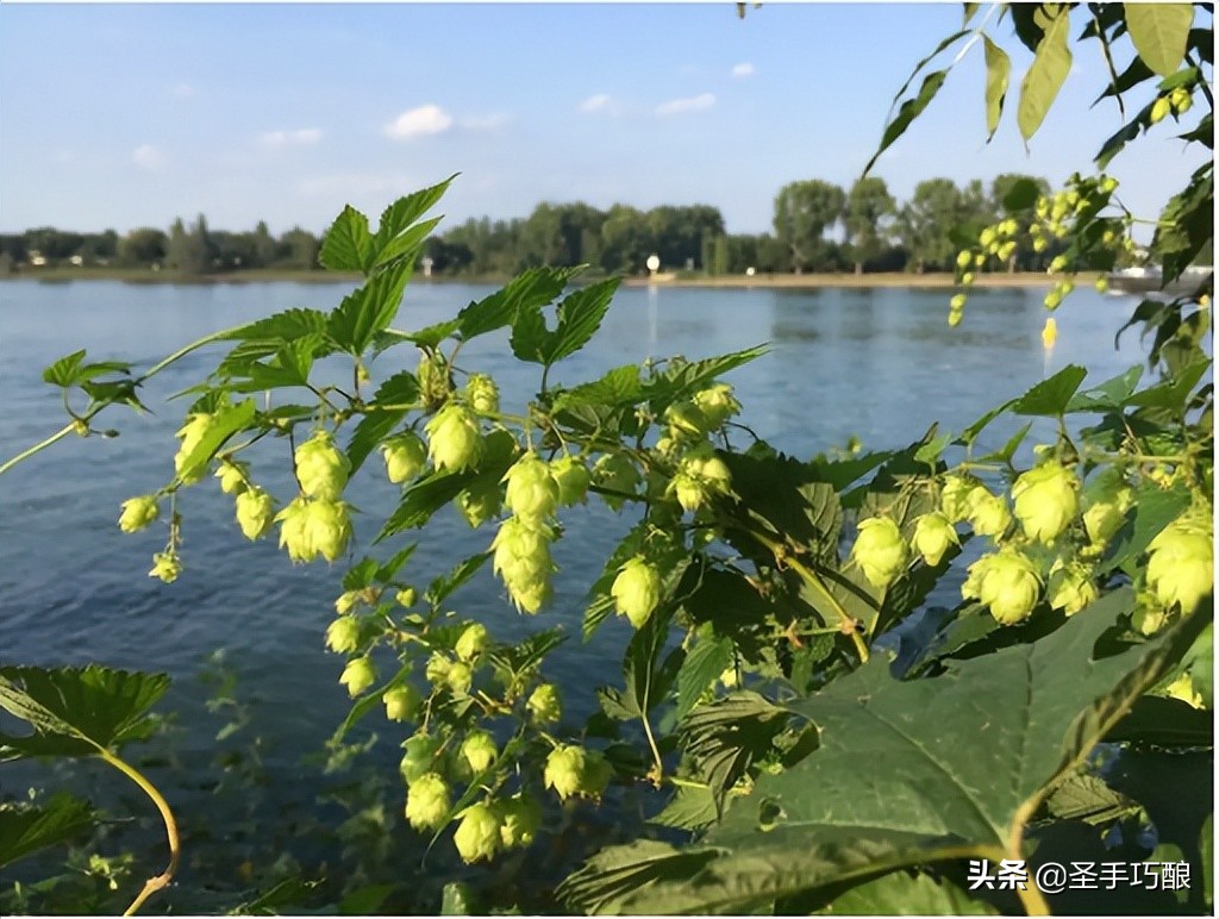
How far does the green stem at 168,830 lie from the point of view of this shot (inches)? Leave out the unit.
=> 16.2
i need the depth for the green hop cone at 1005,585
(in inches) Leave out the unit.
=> 17.9
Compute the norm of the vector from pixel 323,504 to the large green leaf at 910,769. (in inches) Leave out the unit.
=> 10.6
